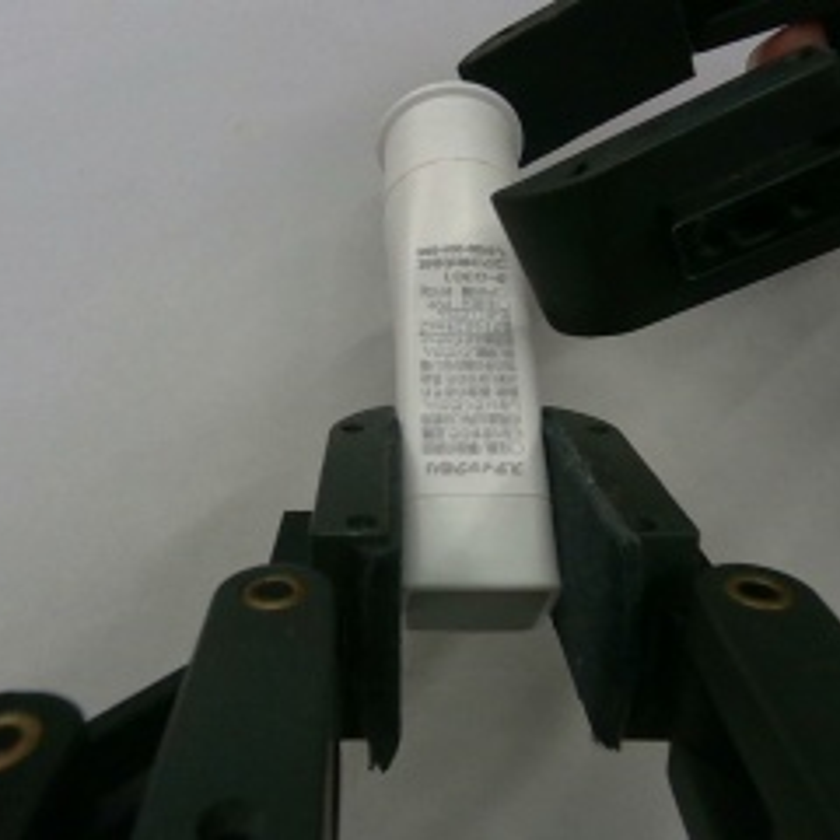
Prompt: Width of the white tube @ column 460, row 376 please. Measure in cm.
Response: 1.6 centimetres

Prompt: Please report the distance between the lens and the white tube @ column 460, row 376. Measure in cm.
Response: 9.1 centimetres

